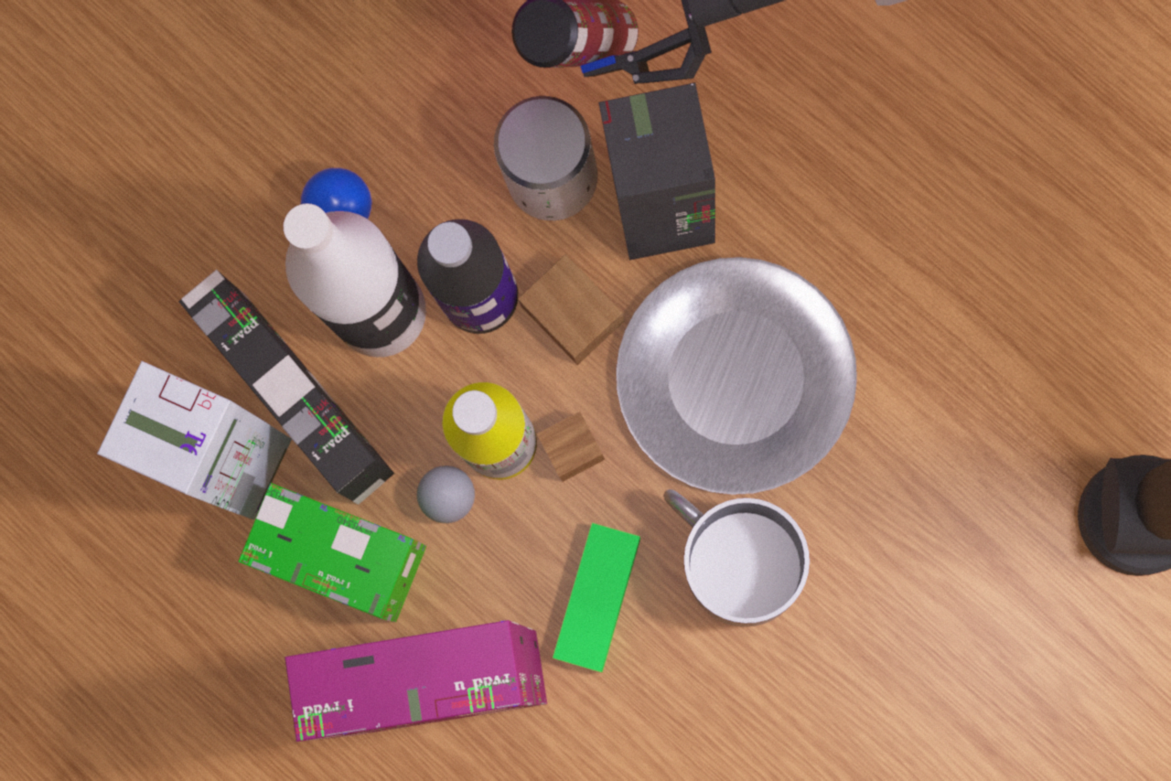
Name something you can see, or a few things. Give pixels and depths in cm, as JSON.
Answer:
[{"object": "can", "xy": [573, 31], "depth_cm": 148.3}, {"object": "bottle", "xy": [489, 431], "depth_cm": 146.9}]

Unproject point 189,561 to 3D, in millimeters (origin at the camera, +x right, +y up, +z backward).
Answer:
(-316, -136, -1627)

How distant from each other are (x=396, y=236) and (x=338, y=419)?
191 mm

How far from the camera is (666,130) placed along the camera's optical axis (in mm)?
1442

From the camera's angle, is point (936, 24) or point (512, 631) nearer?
point (512, 631)

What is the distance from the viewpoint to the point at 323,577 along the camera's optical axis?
1.542m

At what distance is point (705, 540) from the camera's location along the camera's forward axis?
160.0cm

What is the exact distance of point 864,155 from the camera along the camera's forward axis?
1.643 meters

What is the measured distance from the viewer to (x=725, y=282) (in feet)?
5.319

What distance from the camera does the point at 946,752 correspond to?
61.76 inches

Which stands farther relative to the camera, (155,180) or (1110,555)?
(155,180)

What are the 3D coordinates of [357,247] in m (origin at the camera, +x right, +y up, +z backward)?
(-0.160, 0.100, -1.425)

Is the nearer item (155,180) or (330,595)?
(330,595)

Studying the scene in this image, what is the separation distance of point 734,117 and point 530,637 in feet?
1.494

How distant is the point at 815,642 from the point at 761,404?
191 millimetres

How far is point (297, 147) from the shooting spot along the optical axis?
5.489 feet

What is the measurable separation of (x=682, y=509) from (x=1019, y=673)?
297mm

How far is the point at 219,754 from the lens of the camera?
160.3 cm
